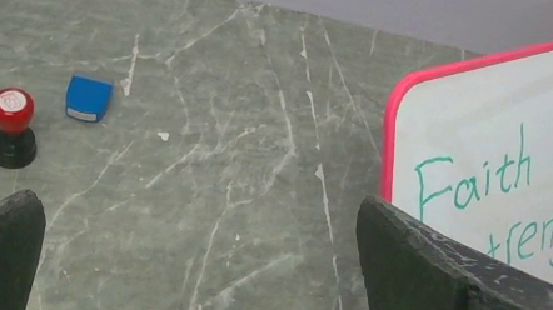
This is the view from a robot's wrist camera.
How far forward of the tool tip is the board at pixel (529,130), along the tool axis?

In the pointing direction, the distance still to close between the jaws and the board at pixel (529,130) is 7.0 inches.

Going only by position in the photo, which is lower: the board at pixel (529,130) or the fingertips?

In the photo, the fingertips appear lower than the board at pixel (529,130).

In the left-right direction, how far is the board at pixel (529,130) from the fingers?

The left-right offset of the board at pixel (529,130) with respect to the end effector is 9.2 inches to the right.

